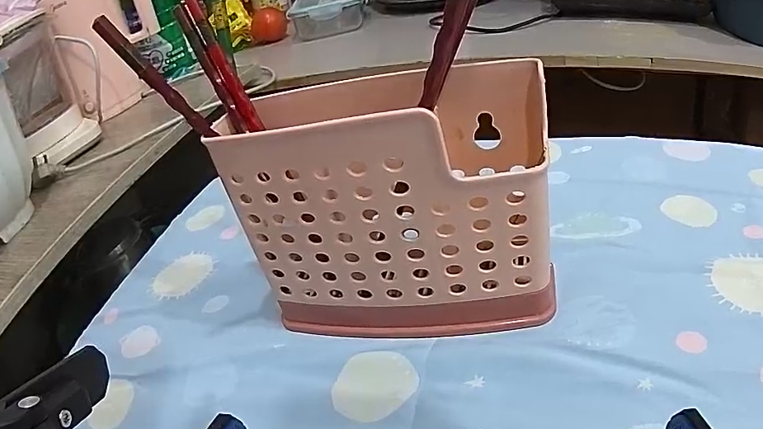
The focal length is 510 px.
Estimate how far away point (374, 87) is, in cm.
28.2
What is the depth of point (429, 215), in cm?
26.4
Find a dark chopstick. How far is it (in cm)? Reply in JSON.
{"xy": [103, 25], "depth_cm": 18.4}
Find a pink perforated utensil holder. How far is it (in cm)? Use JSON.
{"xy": [387, 216], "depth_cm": 26.6}
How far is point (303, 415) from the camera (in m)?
0.282
